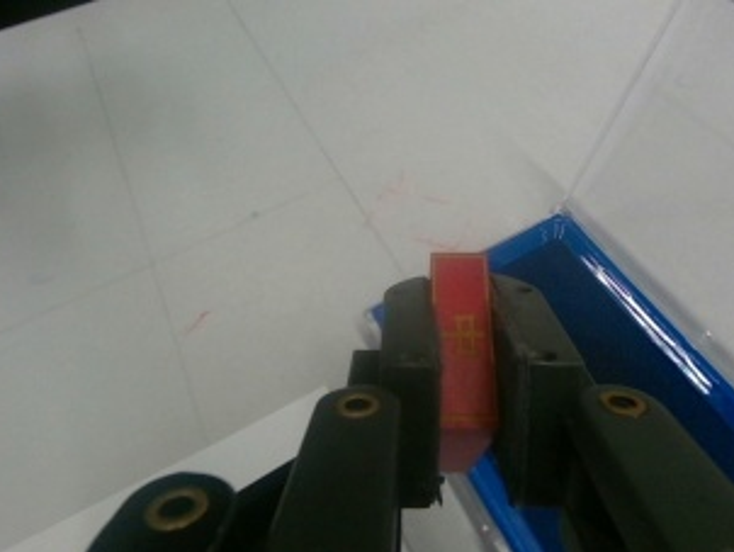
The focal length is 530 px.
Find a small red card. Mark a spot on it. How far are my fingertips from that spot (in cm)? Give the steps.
Where the fingertips would meet: at (451, 322), depth ≈ 11.2 cm
Small red card: at (458, 271), depth ≈ 10.6 cm
Forward = object depth - fingertip depth = 10.6 - 11.2 = -0.6 cm
Right of the fingertips ≈ 0.1 cm
Down from the fingertips ≈ -1.1 cm
Straight-line distance = sqrt(forward^2 + right^2 + down^2) = sqrt((-0.6)^2 + 0.1^2 + (-1.1)^2) = 1.3 cm
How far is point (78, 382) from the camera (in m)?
0.20
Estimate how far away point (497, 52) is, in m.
0.28
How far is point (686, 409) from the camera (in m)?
0.16
